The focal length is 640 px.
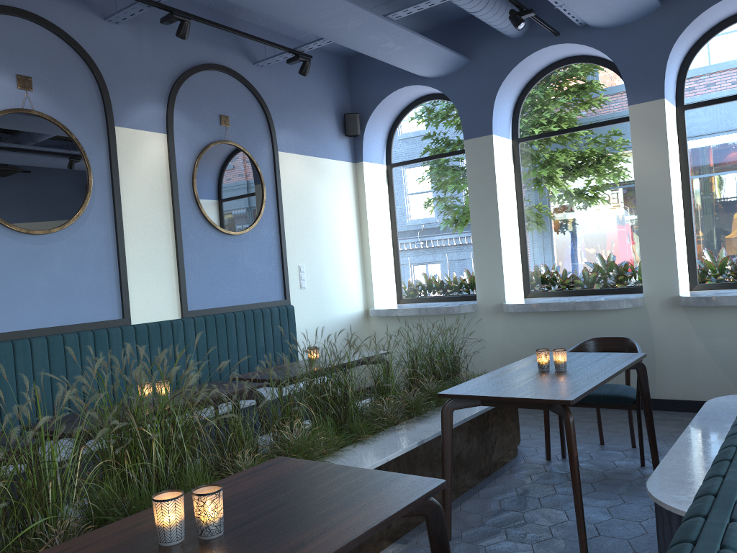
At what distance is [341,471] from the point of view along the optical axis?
6.90 ft

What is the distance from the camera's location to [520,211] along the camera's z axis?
6738 millimetres

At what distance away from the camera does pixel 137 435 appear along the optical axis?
263 cm

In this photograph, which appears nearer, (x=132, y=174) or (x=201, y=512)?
(x=201, y=512)

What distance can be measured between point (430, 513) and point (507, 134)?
5386mm

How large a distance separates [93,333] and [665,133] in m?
4.87

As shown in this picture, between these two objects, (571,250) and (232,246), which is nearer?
(232,246)

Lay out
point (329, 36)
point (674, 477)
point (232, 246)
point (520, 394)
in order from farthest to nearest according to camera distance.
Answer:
1. point (232, 246)
2. point (329, 36)
3. point (520, 394)
4. point (674, 477)

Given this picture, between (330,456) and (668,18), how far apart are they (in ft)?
15.2

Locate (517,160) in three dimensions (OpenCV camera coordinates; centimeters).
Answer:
(157, -122, 673)

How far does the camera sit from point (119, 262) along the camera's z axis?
4833mm

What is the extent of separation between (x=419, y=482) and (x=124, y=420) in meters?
1.34

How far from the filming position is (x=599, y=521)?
11.0 ft

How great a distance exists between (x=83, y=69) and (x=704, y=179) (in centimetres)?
526

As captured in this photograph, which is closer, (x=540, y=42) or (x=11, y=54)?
(x=11, y=54)

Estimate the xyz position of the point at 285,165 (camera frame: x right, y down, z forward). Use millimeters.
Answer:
(-836, -1118, 6420)

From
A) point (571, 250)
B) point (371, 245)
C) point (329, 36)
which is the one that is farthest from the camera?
point (371, 245)

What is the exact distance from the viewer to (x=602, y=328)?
584cm

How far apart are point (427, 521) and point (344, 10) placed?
409 centimetres

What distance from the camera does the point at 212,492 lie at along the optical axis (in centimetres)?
169

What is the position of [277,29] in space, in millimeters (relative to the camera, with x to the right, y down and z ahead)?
(-911, -2468, 6390)

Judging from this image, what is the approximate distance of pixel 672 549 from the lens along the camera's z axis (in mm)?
965

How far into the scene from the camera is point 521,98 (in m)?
6.67
